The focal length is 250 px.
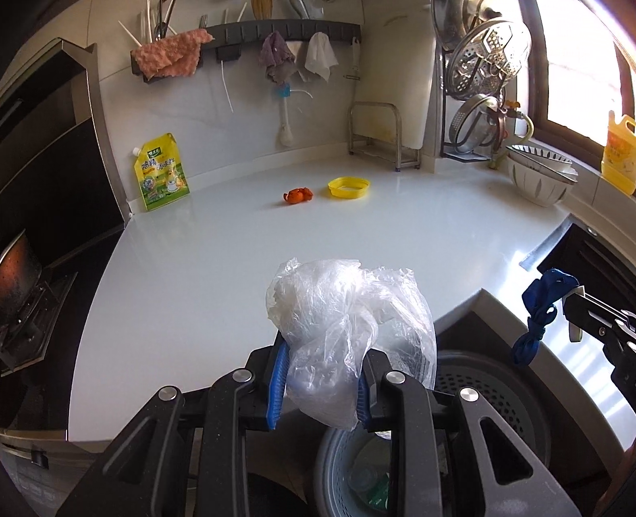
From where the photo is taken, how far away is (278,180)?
559mm

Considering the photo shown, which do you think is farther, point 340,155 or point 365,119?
point 340,155

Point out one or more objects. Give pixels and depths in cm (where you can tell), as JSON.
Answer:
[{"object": "perforated grey bin", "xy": [512, 388], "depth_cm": 19.8}, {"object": "crumpled clear bag", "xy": [346, 320]}]

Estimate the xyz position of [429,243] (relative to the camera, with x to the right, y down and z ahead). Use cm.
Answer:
(15.0, -2.1, 30.9)

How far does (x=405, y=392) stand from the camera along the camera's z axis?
0.066m

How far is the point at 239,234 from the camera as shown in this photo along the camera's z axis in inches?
14.32

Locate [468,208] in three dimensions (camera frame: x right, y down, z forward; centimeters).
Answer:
(27.8, -9.6, 39.2)

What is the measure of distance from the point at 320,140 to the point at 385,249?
0.501 metres

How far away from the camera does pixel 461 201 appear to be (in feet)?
1.364

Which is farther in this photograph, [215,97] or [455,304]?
[215,97]

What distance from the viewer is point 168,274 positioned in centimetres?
30.0

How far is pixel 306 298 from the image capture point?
97mm

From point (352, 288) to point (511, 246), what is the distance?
0.337m

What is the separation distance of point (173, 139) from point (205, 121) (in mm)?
92

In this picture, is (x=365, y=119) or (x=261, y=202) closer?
(x=261, y=202)

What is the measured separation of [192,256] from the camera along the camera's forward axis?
1.076ft

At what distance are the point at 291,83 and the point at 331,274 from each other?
0.642 meters

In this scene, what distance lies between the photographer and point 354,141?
699 mm
